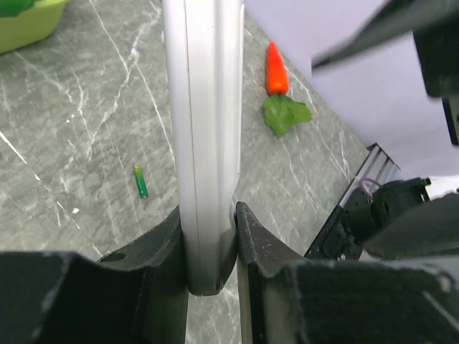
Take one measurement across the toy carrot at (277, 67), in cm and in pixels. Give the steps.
Physical span: about 3.9 cm
Edges: (266, 69), (285, 67)
Apparent span = sqrt((285 - 266)^2 + (69 - 67)^2) = 19 px
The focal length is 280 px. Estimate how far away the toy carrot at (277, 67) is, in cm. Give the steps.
Depth = focal length * physical span / apparent span = 280 * 3.9 / 19 = 57.5 cm
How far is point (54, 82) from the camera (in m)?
0.371
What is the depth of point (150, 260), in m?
0.073
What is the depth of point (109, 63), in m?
0.427
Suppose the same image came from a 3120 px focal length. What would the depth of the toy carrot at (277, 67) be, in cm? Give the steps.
Depth = focal length * physical span / apparent span = 3120 * 3.9 / 19 = 640.4 cm
